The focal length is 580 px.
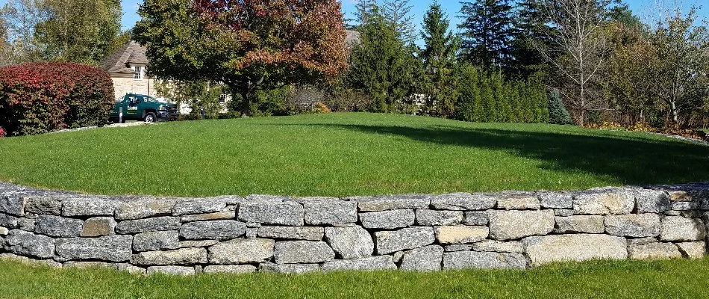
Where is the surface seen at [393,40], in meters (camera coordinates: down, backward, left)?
(-4.43, -23.45, -1.60)

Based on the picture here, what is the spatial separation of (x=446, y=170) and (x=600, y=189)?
190 cm

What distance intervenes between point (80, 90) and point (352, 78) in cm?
1192

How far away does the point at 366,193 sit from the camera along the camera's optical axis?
18.5 ft

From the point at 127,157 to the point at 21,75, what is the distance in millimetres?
6918

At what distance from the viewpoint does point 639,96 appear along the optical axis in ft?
70.5

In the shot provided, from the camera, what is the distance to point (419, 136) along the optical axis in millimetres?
10625

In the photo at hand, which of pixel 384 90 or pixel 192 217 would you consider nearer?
pixel 192 217

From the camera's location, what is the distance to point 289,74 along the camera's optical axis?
67.2ft

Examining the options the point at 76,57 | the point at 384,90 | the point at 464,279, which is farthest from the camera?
the point at 76,57

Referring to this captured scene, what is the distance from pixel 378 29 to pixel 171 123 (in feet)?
35.9

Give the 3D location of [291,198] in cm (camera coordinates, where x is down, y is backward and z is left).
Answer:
(43, -510, 56)

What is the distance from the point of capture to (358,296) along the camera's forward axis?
429 centimetres

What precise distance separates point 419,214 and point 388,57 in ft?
61.2

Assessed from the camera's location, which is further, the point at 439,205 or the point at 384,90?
the point at 384,90

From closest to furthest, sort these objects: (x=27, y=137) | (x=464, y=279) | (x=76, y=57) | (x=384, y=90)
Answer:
(x=464, y=279) < (x=27, y=137) < (x=384, y=90) < (x=76, y=57)

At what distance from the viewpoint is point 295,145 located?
8.93 meters

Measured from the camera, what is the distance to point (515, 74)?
37.7 meters

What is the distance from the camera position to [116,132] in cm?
1148

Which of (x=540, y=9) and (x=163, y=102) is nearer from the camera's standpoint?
(x=163, y=102)

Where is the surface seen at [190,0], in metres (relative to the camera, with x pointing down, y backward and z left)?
(-5.31, -20.50, 5.84)

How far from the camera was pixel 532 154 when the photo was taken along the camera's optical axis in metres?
8.41

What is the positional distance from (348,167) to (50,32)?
29.3 m
